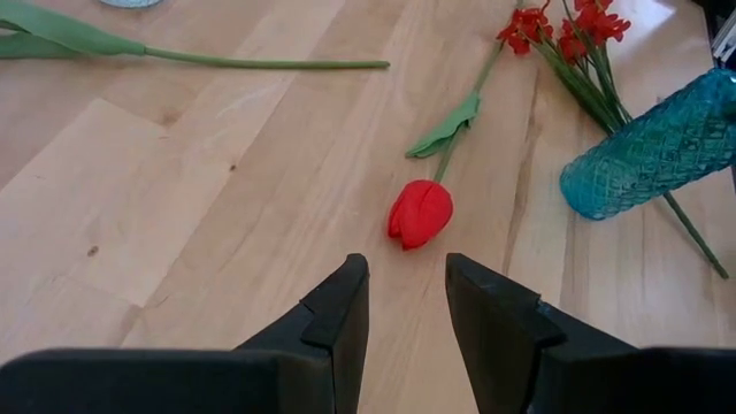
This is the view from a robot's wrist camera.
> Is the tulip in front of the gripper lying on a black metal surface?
No, the surface is light wood
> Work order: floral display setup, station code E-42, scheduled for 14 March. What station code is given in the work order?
The station code is E-42.
> For this photo, is the spot at column 374, row 159 or the red tulip @ column 420, row 215 closer to the camera?
The red tulip @ column 420, row 215 sits closer.
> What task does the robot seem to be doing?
Picking up or arranging flowers
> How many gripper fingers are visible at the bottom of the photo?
Two
